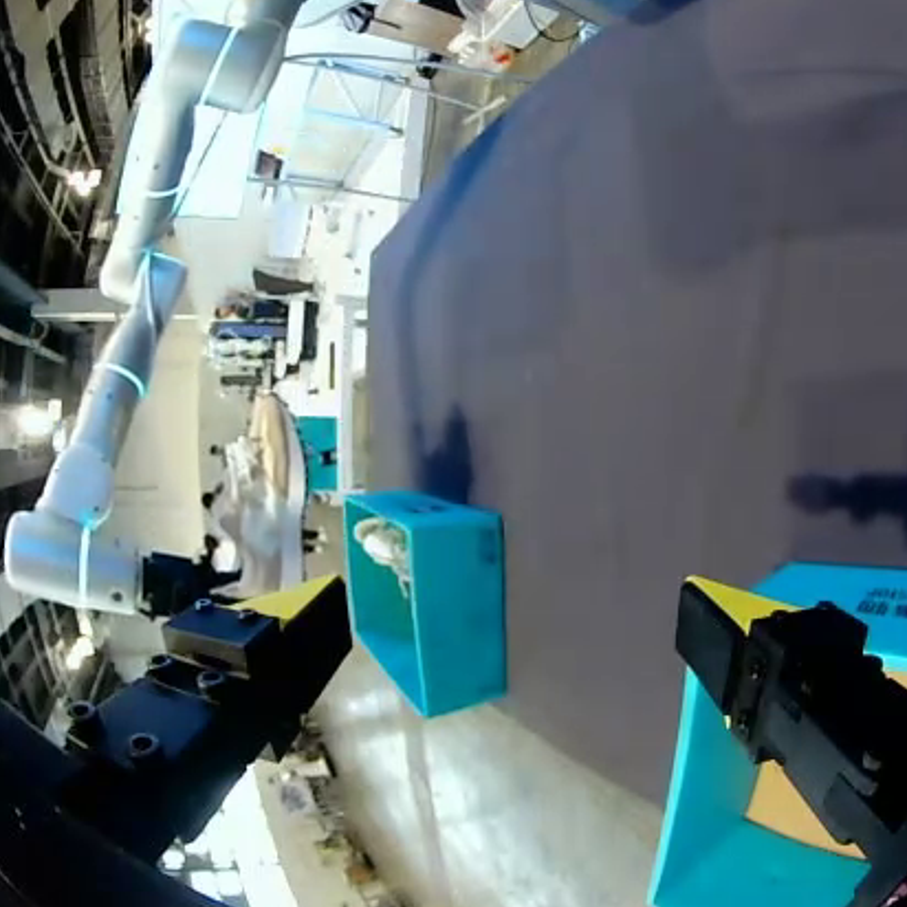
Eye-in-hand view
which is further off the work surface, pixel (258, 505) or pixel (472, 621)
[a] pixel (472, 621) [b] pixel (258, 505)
b
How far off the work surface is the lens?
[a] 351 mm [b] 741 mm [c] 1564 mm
a
